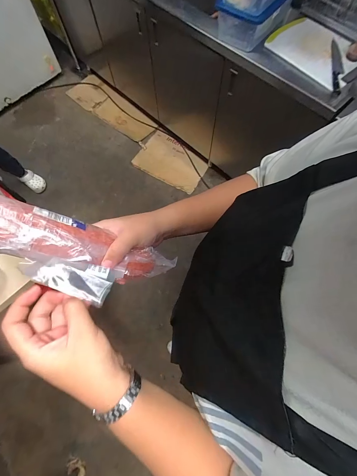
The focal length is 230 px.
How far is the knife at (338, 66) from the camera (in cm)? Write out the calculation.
Edges: (335, 39), (338, 95)
Physical size across the line of sight ≈ 19.5 cm
Apparent size = √((338 - 335)² + (95 - 39)²) = 56 px
Distance = focal length × physical size / apparent size = 230 × 19.5 / 56 = 80.1 cm
